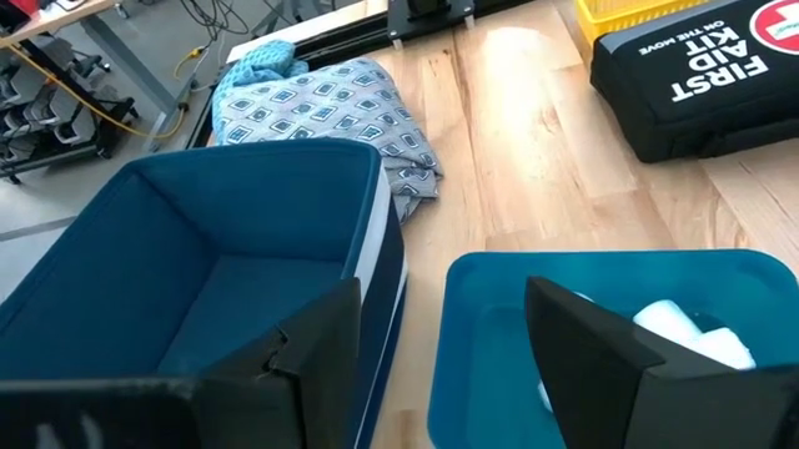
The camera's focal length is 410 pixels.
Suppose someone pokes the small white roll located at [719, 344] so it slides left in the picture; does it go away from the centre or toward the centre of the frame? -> toward the centre
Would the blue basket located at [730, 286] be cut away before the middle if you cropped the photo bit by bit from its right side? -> yes
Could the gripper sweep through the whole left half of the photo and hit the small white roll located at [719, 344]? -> no
